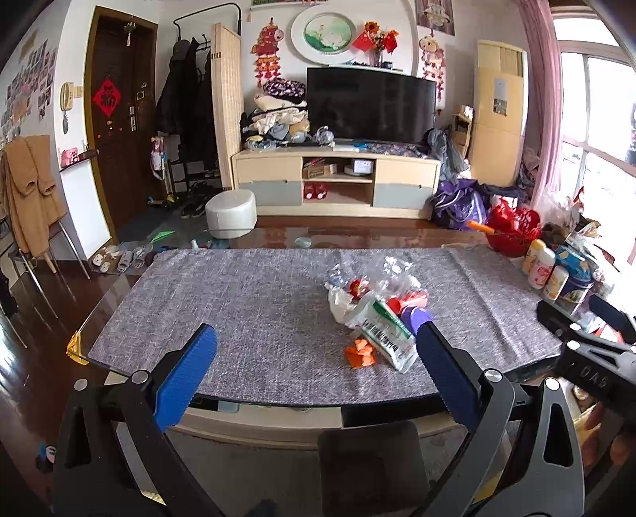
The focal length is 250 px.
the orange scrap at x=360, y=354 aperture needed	4.3 cm
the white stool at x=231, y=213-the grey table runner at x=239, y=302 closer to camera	the grey table runner
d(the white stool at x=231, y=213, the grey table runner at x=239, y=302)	97.0 cm
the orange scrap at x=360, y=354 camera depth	33.1 cm
